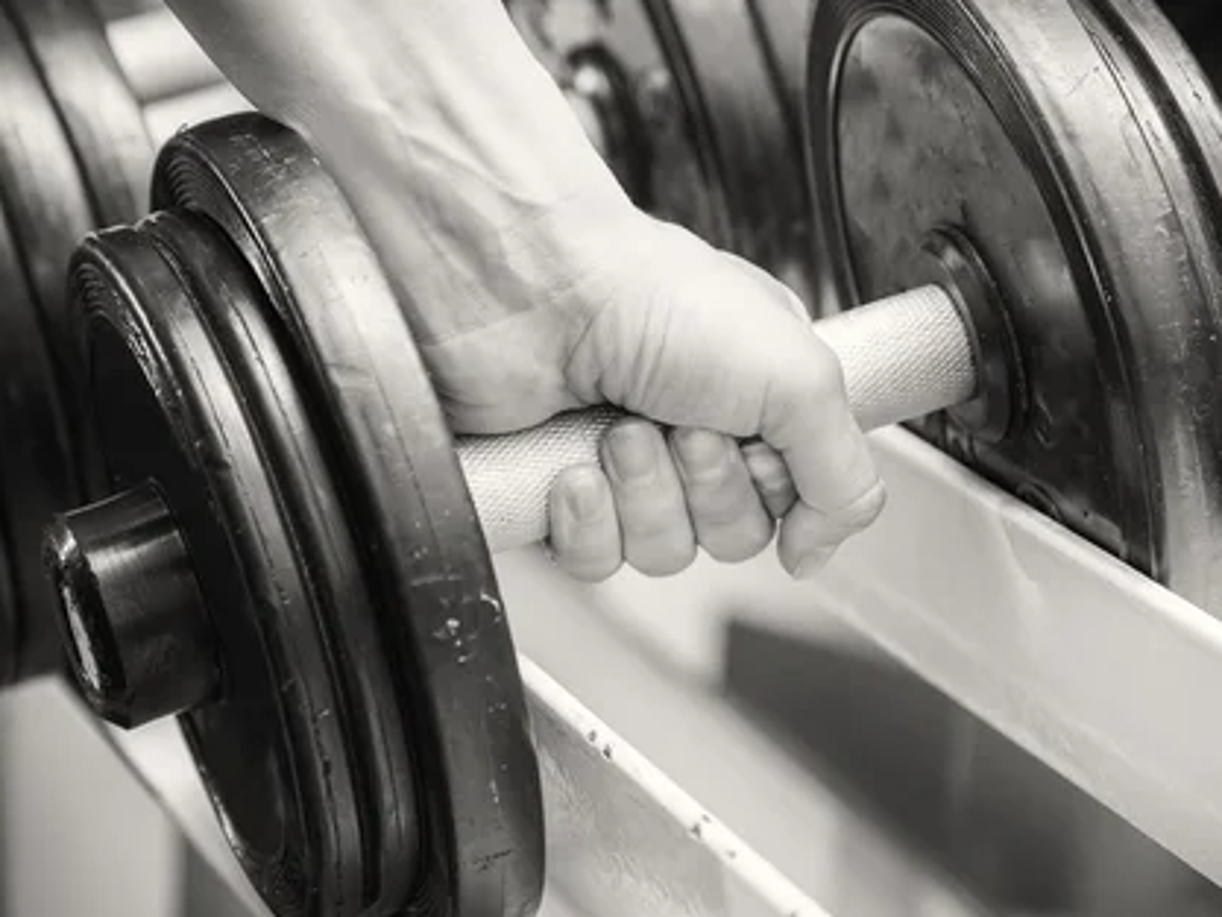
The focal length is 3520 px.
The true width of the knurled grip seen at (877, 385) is 3 cm.
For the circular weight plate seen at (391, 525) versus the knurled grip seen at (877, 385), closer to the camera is the circular weight plate.
